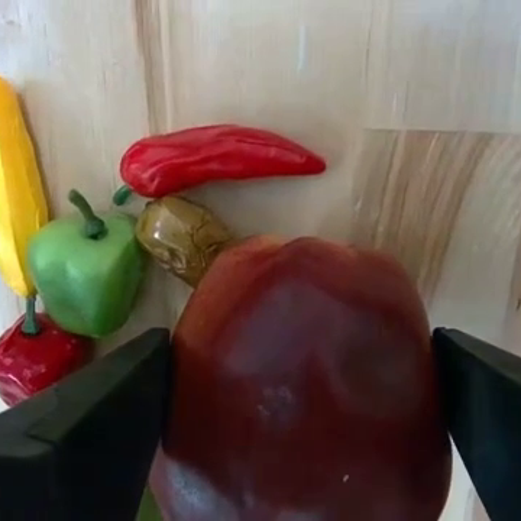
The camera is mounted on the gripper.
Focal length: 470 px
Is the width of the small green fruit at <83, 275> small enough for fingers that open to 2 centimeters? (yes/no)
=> No.
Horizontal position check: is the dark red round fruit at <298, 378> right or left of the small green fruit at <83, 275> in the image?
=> Right.
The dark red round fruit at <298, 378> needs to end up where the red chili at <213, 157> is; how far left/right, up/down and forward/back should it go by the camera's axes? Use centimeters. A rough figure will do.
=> 2 centimeters left, 5 centimeters up, 3 centimeters forward.
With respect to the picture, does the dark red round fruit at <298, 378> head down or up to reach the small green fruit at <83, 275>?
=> Up.
